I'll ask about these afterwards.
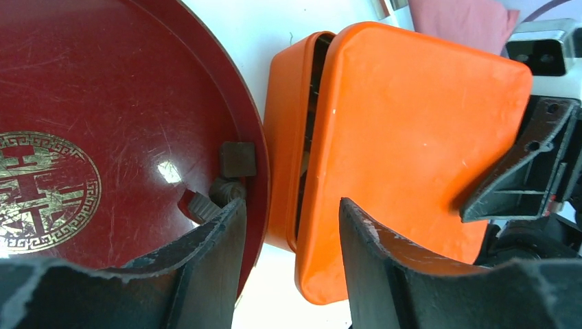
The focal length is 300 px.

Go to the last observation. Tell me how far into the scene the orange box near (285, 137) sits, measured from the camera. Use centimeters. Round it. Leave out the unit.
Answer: 24
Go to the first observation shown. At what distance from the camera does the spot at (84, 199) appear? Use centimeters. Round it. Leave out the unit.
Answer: 19
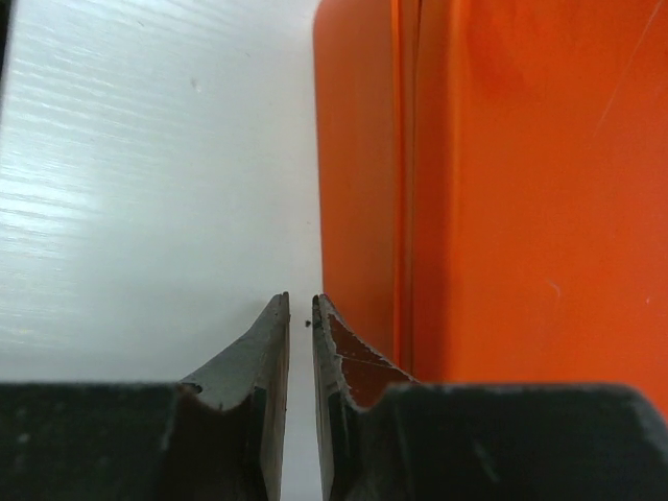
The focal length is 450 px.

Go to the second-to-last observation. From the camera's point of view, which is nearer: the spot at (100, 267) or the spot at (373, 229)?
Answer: spot at (373, 229)
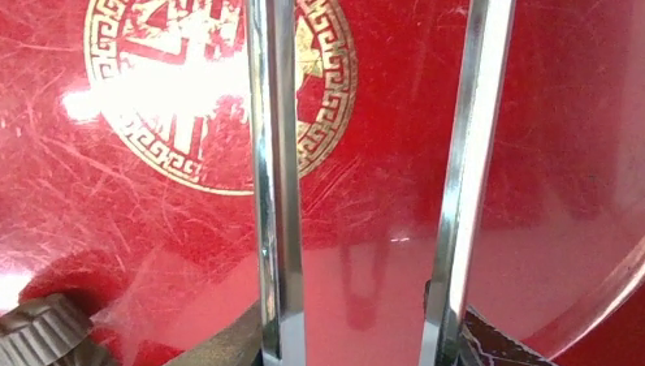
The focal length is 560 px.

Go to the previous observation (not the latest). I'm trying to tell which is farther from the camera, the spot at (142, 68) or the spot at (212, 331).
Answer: spot at (212, 331)
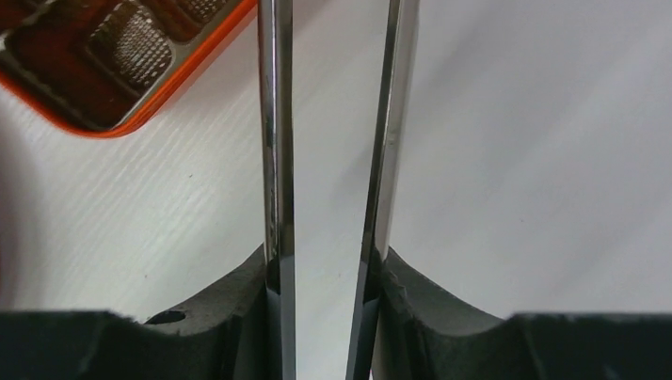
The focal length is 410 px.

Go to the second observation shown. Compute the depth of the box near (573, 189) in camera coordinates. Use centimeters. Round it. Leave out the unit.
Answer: 13
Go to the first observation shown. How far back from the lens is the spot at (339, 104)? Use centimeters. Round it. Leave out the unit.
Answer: 17
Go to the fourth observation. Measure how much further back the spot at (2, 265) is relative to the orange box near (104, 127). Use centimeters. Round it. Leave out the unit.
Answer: 6
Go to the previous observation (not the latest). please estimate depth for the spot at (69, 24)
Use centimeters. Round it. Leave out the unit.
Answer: 15
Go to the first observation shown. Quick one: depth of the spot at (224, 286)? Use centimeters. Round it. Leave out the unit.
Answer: 10
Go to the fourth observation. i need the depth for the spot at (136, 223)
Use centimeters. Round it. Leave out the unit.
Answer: 21
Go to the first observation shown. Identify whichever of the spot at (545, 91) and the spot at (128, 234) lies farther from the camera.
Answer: spot at (545, 91)
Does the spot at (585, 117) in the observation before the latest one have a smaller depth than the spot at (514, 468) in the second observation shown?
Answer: no
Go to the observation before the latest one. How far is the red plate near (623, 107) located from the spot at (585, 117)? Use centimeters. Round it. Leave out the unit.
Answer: 1
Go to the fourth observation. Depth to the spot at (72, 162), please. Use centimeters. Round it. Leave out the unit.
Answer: 20
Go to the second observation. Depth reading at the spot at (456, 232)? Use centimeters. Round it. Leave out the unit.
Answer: 11
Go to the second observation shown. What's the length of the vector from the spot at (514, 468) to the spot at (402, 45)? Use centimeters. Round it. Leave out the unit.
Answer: 10
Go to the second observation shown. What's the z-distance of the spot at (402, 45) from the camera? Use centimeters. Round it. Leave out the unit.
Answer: 11
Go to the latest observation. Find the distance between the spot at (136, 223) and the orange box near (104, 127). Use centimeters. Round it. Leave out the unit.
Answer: 8
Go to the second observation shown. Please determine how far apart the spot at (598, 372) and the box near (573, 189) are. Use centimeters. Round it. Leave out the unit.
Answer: 6
